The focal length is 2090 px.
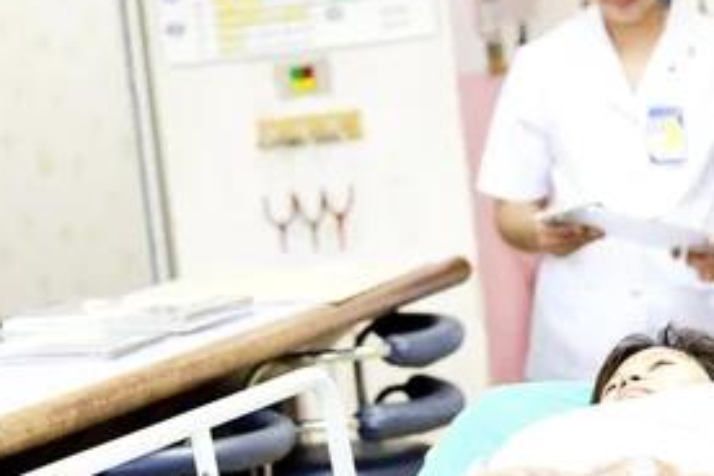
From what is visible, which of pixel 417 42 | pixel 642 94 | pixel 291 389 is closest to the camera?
pixel 291 389

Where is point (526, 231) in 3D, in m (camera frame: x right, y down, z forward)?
(0.31, -0.01, 3.80)

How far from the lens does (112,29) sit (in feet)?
17.7

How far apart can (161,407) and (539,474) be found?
1320mm

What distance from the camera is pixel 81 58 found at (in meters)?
5.42

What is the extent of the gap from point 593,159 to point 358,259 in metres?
0.64

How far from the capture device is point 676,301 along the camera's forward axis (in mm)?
3785

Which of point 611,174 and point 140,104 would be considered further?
point 140,104

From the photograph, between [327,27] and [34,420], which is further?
[327,27]

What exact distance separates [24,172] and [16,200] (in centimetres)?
8

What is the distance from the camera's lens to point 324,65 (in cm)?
515

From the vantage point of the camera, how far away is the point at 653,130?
3777 mm

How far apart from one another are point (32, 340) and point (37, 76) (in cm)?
213

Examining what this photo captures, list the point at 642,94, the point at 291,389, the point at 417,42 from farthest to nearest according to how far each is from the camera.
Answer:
the point at 417,42 > the point at 642,94 > the point at 291,389

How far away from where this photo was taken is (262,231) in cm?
523

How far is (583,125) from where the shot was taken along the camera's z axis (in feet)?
12.5

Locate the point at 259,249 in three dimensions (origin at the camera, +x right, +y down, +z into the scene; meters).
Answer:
(-0.24, 0.03, 5.25)

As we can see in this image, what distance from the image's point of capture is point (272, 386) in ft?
8.70

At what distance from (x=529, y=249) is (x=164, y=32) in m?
1.70

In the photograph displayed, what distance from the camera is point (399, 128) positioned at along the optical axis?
16.7 ft

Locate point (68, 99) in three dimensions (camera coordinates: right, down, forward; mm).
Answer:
(-749, -359, 5454)

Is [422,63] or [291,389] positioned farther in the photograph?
[422,63]

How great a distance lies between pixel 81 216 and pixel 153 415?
1.98 metres
